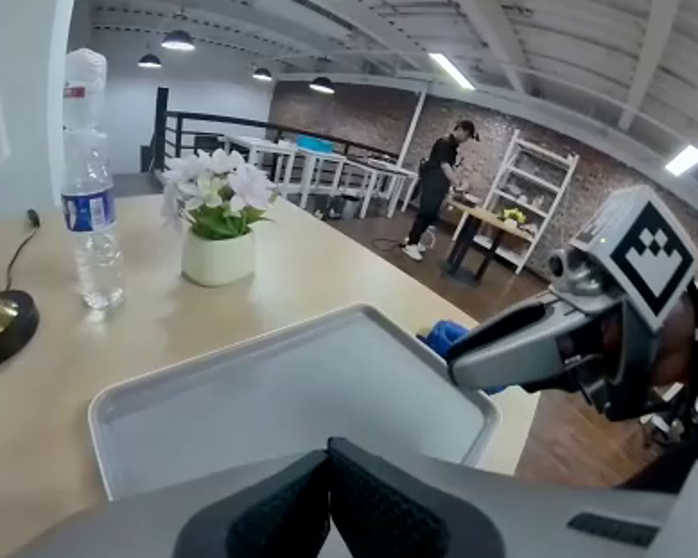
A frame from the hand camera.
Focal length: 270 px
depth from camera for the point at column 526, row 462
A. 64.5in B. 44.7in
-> B
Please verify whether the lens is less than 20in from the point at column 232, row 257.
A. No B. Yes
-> B
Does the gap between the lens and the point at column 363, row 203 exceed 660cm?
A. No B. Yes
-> A
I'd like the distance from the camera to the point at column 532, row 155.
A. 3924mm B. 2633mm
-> A
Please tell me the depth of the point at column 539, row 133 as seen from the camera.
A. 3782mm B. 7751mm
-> A
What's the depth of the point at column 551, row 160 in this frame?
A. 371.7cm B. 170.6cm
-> A
